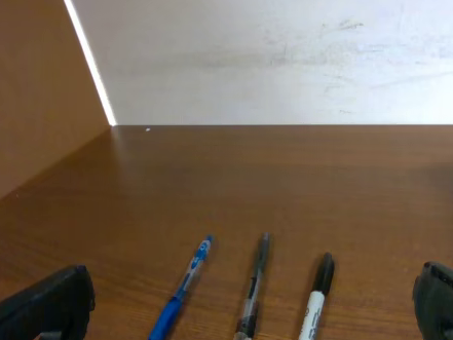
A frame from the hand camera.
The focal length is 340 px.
Q: in the photo, does the dark pen located at column 244, row 331 have to go down or up to get to the black-capped white marker located at column 325, row 270?
A: up
Q: To put the blue pen located at column 170, row 312 where the dark pen located at column 244, row 331 is, should it go right or left in the photo?
A: right
Q: Looking at this image, is the blue pen located at column 170, row 312 placed to the right or the left of the black-capped white marker located at column 325, row 270?
A: left
Q: Say the robot moves its gripper 20 centimeters forward in the direction it's pointing. Would the fingertips end up short of where they'd be level with the dark pen located at column 244, row 331? Yes or no?
A: no
Q: Does the gripper undershoot the blue pen located at column 170, row 312 with its fingertips when it advances 8 centimeters in its pointing direction? Yes or no?
A: yes
